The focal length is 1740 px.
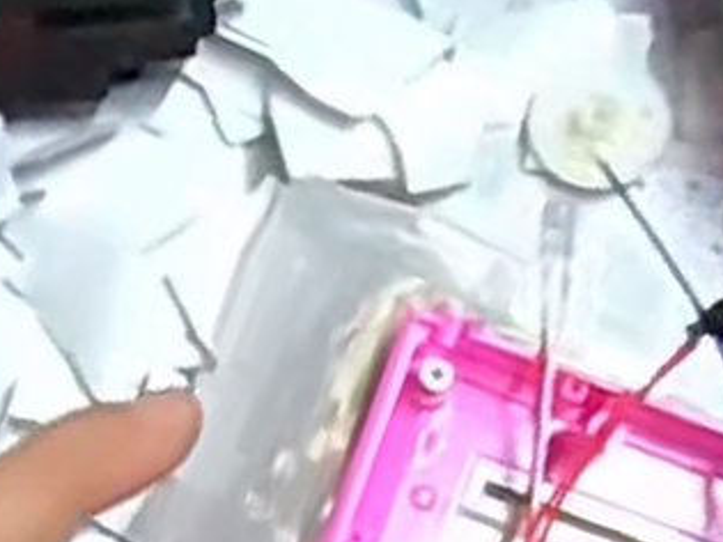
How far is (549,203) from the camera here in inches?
12.19

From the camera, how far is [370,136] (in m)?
0.295

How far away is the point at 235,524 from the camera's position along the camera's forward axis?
256 millimetres

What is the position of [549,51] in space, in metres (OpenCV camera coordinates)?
(0.033, -0.039, 0.313)

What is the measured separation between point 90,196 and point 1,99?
0.022m

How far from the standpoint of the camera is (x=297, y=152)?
0.961 feet

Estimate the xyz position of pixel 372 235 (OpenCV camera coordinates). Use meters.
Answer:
(0.002, -0.006, 0.273)

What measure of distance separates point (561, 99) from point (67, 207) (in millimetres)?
89

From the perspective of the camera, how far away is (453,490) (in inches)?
10.33

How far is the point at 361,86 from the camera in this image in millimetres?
296

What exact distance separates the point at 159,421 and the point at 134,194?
8.3 cm

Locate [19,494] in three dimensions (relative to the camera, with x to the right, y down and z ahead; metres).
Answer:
(-0.042, 0.027, 0.208)

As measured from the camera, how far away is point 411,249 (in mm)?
272

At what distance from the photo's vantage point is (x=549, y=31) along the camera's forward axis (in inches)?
12.37

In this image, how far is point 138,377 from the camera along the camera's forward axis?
28.1 centimetres
